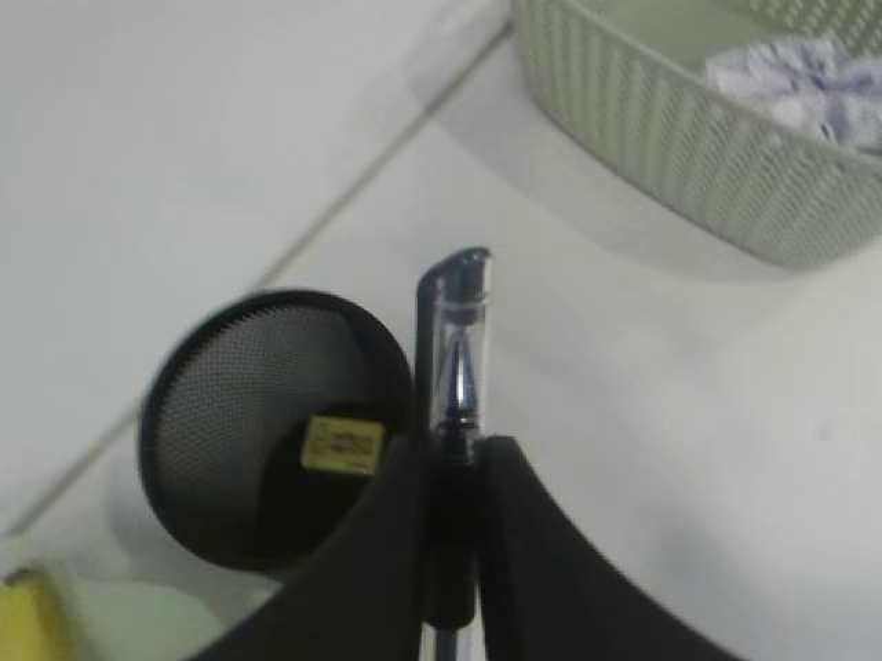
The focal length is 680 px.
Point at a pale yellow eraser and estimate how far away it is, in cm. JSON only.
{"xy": [345, 445], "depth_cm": 28.3}
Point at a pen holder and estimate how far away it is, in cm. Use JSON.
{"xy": [234, 401], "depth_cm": 23.7}
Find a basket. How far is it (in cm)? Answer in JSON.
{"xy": [662, 137], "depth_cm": 28.8}
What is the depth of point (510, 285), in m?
0.327
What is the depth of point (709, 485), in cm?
27.6
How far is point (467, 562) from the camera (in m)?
0.118
